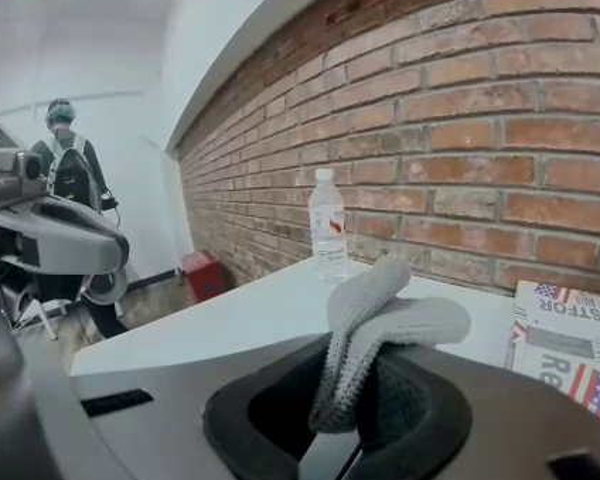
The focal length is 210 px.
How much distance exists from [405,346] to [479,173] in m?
0.336

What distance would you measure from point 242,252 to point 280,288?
2.511 ft

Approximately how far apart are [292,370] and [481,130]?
39.5cm

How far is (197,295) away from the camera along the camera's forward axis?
129.9cm

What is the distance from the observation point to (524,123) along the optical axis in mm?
180

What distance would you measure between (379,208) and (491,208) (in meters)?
0.224

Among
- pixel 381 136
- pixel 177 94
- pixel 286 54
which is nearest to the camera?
pixel 381 136

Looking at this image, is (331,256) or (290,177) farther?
(290,177)

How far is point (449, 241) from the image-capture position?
329mm

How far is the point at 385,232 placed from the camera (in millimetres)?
436

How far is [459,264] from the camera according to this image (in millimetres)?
322

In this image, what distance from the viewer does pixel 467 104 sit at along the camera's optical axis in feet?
0.784

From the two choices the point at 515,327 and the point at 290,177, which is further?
the point at 290,177

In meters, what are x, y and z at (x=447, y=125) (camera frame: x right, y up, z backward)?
(0.244, 0.197, -0.277)

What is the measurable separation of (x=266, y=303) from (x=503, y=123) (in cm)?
50.8

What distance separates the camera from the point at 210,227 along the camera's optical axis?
5.308ft

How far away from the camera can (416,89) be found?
0.978 ft

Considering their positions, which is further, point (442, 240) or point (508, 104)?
point (442, 240)

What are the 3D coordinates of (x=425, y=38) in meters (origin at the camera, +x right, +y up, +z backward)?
(0.209, 0.368, -0.249)

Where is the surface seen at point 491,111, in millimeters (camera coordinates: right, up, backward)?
(288, 202, -213)

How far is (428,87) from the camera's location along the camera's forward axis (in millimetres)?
280

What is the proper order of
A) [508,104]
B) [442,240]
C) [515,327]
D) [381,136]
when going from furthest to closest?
1. [381,136]
2. [442,240]
3. [508,104]
4. [515,327]

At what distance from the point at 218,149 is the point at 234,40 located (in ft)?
2.158
